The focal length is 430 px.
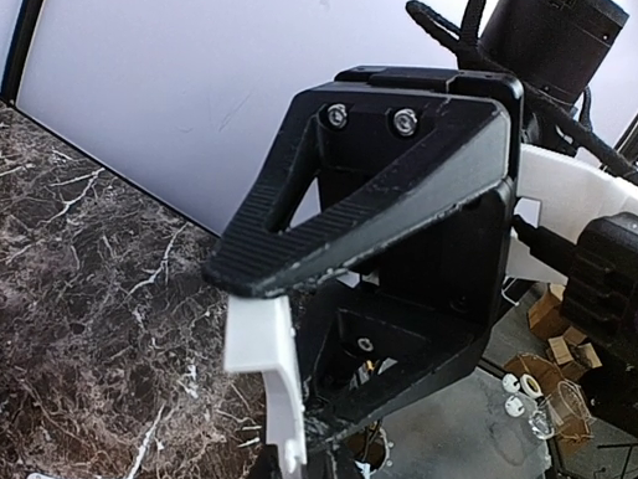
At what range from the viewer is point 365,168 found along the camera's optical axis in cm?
12.1

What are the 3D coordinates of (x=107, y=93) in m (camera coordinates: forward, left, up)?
(0.655, 0.370, 0.257)

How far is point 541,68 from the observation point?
15.2 centimetres

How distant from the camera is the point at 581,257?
106mm

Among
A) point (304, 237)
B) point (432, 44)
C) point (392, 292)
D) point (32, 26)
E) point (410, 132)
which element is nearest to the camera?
point (304, 237)

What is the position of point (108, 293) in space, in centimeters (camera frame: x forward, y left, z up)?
(45.7, 24.7, -6.4)

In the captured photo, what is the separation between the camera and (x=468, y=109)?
9.8cm

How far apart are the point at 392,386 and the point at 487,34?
5.98 inches

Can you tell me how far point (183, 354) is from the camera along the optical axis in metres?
0.45

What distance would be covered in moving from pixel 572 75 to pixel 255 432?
0.43 metres

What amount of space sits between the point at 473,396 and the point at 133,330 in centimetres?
57.1

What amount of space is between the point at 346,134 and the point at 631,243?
85 millimetres

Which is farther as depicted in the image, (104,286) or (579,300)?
(104,286)

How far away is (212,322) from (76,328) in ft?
0.57

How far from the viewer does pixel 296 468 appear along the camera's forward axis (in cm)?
7.5

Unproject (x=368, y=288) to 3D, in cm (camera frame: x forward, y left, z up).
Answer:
(16.8, -1.9, -1.9)

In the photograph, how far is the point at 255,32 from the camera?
1.911 ft

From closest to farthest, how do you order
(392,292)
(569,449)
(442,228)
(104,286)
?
(442,228) → (392,292) → (104,286) → (569,449)

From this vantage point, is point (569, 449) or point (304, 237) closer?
point (304, 237)

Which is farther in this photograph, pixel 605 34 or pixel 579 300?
pixel 605 34

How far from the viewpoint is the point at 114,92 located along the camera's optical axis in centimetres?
65.3

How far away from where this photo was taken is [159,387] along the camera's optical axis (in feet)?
1.32

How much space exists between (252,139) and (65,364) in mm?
438
